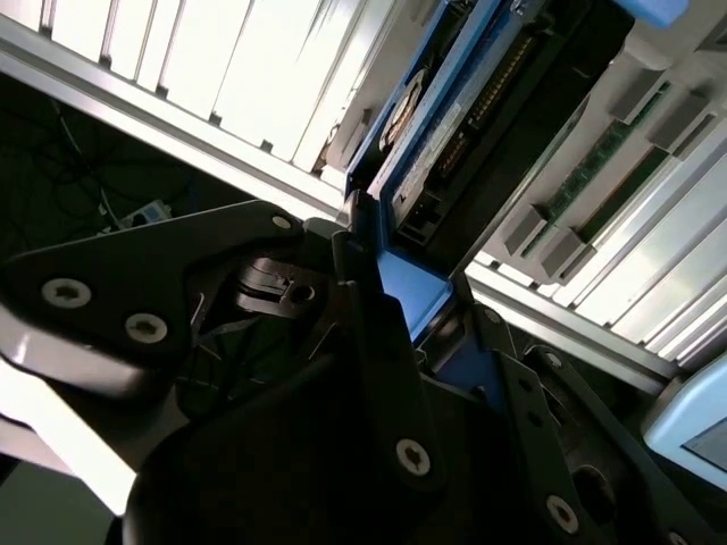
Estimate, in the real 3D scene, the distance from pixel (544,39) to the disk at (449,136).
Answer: 3.1 cm
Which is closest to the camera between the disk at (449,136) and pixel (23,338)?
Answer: pixel (23,338)
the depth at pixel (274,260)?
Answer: 10.5 cm
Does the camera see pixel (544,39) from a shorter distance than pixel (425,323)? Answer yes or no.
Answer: yes
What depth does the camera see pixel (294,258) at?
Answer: 11.1 cm
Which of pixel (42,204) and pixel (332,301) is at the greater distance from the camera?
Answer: pixel (42,204)
